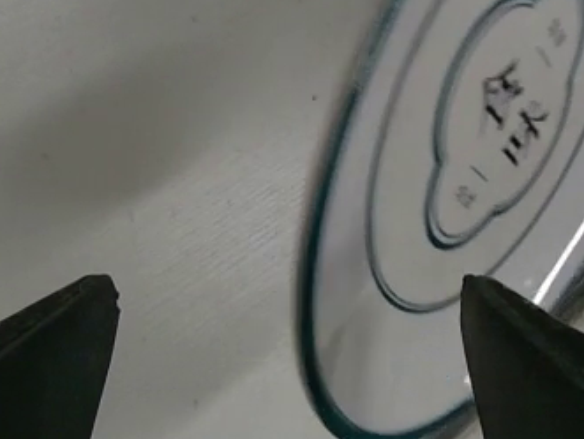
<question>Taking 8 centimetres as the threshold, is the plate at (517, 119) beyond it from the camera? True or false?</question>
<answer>true</answer>
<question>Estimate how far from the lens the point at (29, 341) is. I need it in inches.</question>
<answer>I'd say 4.2 inches.</answer>
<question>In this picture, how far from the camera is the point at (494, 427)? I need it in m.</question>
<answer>I'd say 0.121 metres.</answer>
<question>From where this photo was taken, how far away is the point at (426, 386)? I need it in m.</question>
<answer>Estimated at 0.201 metres.</answer>
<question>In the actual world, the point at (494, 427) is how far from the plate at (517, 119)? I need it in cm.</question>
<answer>The distance is about 9.4 centimetres.</answer>
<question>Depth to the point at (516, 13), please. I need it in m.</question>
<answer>I'd say 0.165 metres.</answer>
